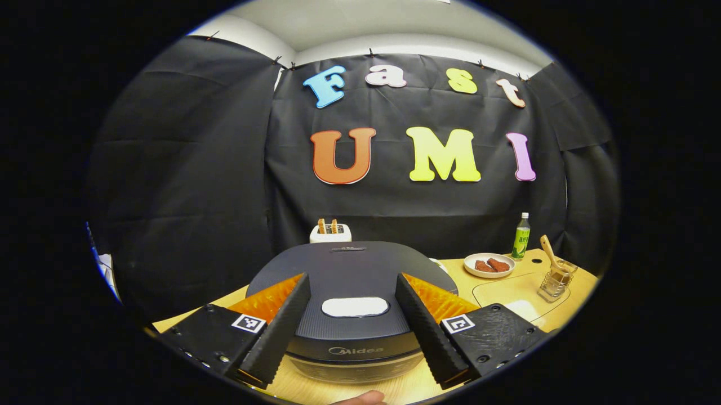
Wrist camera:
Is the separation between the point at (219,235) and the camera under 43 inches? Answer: Yes
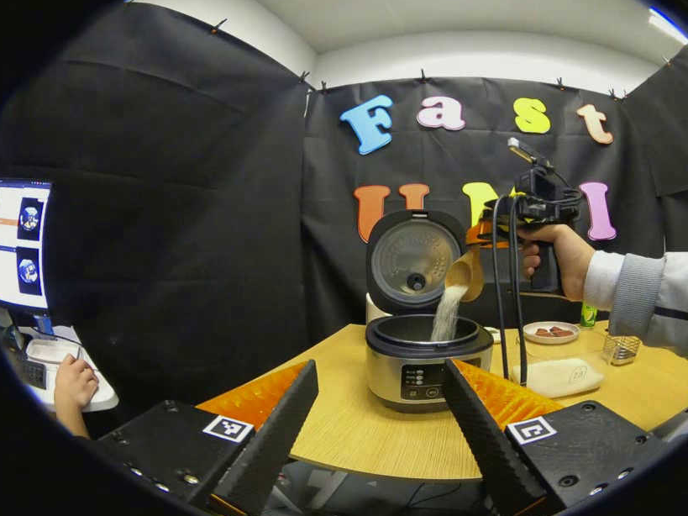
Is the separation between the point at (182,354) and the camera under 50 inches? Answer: Yes
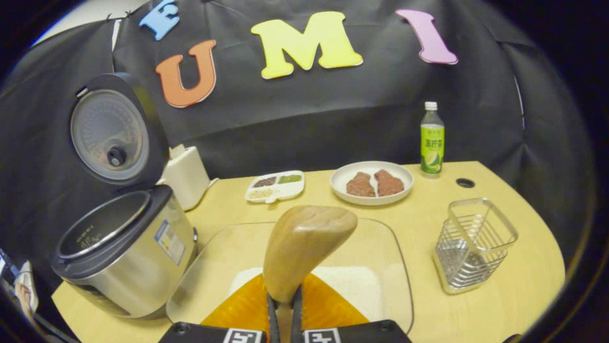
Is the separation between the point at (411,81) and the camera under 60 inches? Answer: Yes
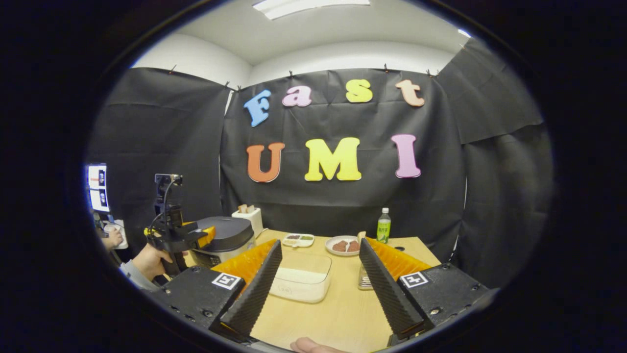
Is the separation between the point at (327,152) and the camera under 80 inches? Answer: Yes
